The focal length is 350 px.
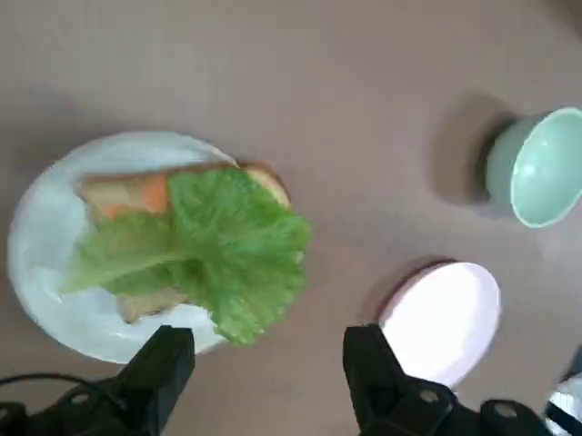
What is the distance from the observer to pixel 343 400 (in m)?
0.410

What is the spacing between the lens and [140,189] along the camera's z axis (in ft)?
0.774

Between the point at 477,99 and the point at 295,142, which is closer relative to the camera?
the point at 295,142

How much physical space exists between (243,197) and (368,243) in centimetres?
16.1

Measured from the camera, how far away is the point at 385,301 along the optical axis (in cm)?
38.9

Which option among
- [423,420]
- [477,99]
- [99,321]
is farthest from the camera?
[477,99]

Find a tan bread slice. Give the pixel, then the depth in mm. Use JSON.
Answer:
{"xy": [119, 193], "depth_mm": 235}

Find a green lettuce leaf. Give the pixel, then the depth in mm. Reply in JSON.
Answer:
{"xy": [219, 251], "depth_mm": 244}

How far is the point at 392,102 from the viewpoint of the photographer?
0.321 m

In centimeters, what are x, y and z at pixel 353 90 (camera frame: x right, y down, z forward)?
(5.2, -11.4, 30.4)

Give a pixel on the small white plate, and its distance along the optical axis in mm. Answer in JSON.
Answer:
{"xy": [40, 235], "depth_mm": 233}

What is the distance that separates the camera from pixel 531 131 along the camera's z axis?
0.328m

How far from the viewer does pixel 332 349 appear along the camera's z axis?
1.249ft

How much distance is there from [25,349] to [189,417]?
0.156 metres

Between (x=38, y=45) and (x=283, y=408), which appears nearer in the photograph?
(x=38, y=45)

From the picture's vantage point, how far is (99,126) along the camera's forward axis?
243 mm

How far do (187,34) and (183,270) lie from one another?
0.167 m

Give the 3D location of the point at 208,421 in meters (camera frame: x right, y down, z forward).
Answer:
(-0.085, 0.199, 0.347)

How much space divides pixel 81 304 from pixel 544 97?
1.643ft

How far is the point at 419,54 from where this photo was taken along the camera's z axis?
31.7cm
